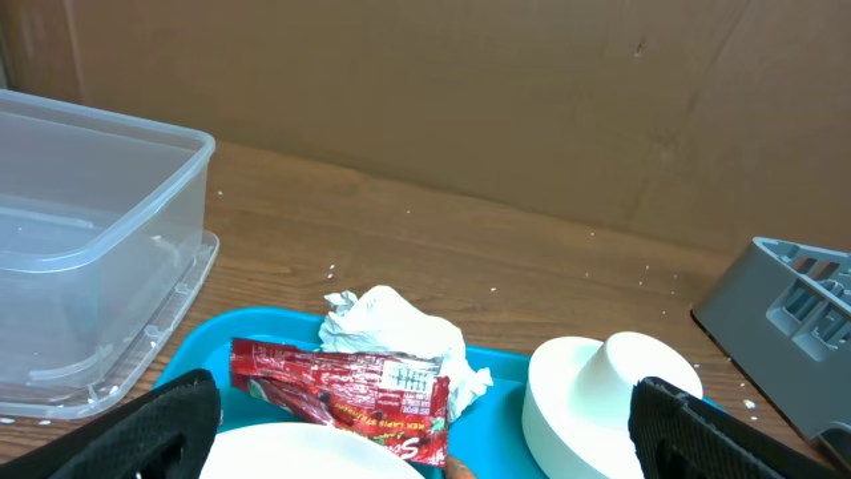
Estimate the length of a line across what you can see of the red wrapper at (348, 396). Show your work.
Physical size: about 12.8 cm
Edge pixels: (231, 374), (445, 415)
Size in the image = sqrt((445 - 231)^2 + (415 - 374)^2) = 218 px
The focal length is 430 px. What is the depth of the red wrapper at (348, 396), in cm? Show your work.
Depth = focal length * physical size / size in the image = 430 * 12.8 / 218 = 25.2 cm
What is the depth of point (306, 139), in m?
0.60
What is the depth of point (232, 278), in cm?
36.0
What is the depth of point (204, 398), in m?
0.09
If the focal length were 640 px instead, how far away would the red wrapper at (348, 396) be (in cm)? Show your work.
Depth = focal length * physical size / size in the image = 640 * 12.8 / 218 = 37.6 cm
